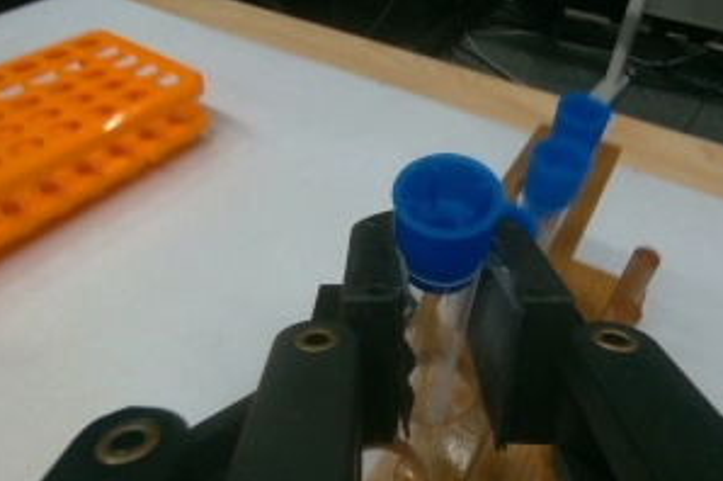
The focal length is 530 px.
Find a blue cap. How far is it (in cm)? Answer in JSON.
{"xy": [450, 200], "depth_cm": 7.2}
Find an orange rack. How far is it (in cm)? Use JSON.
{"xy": [13, 142], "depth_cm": 28.4}
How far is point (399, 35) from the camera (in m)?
1.64
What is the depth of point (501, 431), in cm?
7.9
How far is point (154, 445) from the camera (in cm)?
5.4
